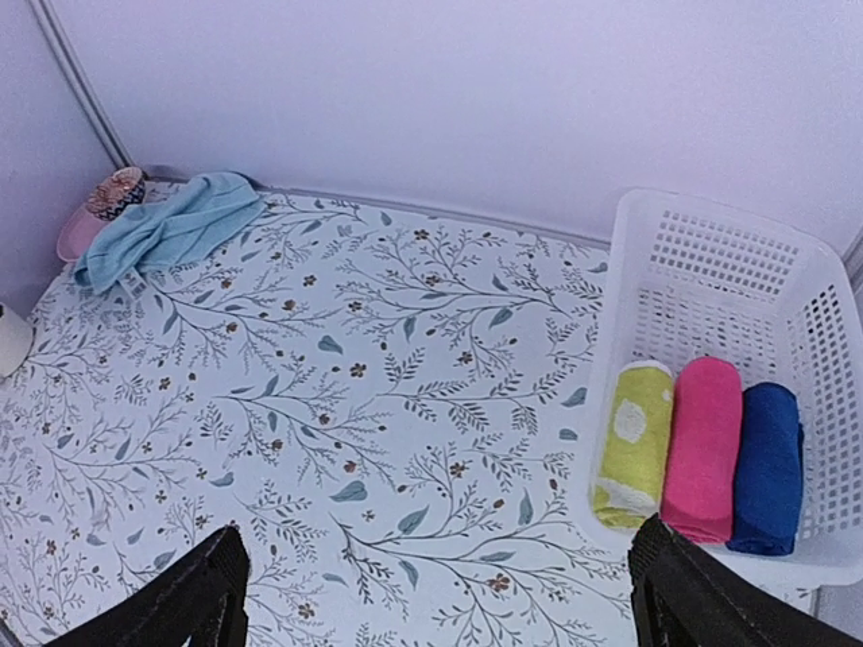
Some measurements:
Distance from the fingertips to the yellow roll located at (634,438): 28 cm.
Distance from the fingertips to the pink roll located at (704,445): 30 cm.
Distance from the fingertips to the royal blue towel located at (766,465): 34 cm.
